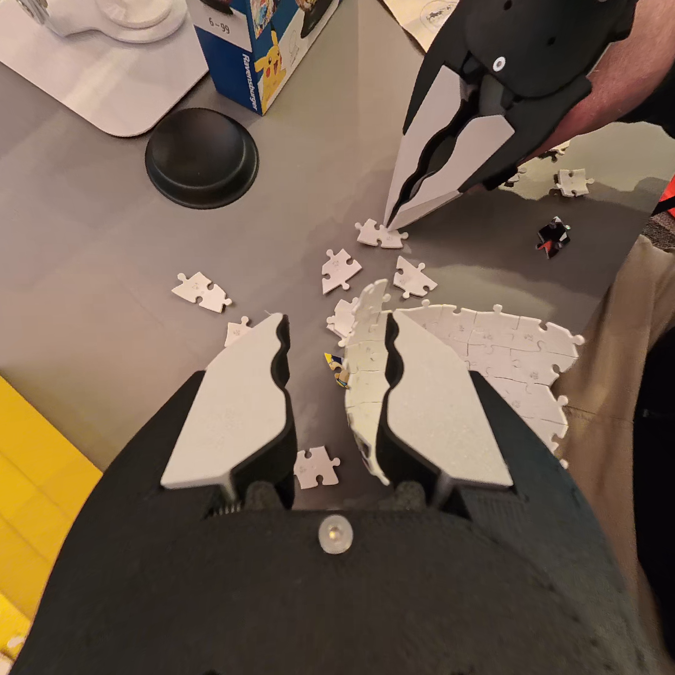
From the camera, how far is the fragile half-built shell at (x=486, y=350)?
Close to 20 cm.
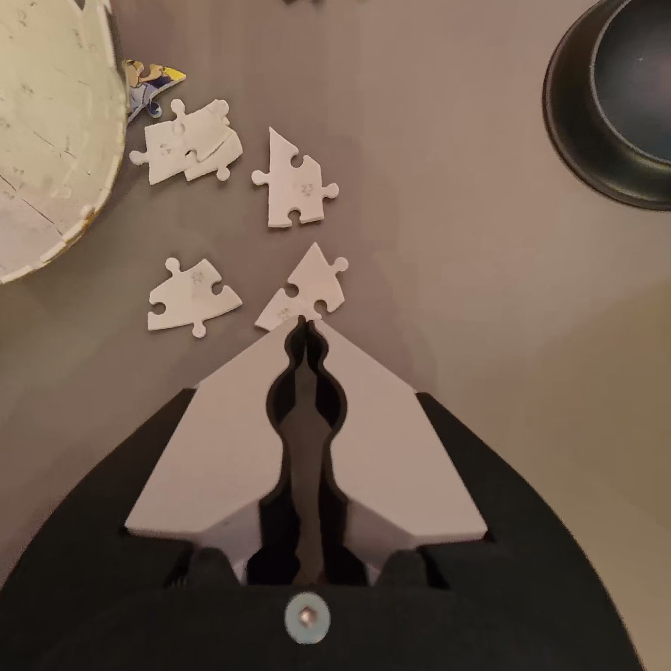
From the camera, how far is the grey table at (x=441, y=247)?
Close to 16 cm.
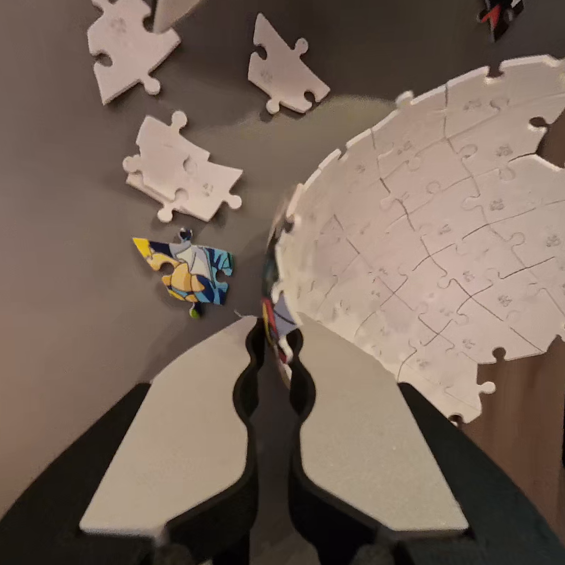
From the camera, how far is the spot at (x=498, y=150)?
Close to 15 cm.
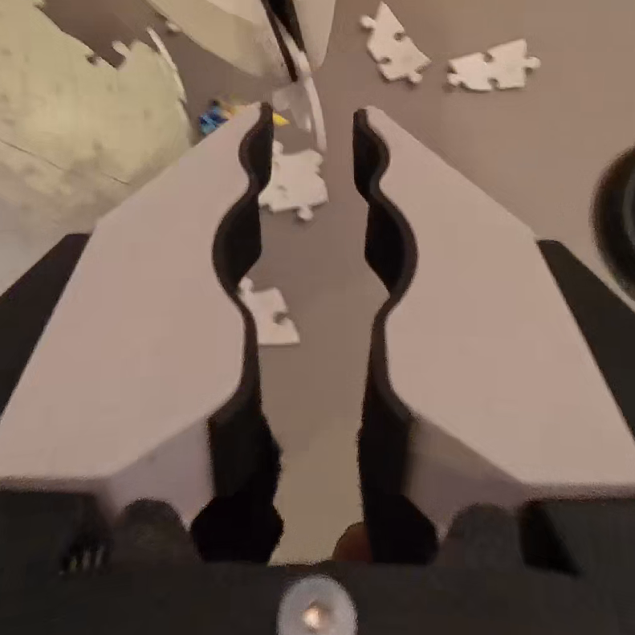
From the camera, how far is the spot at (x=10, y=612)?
Close to 6 cm.
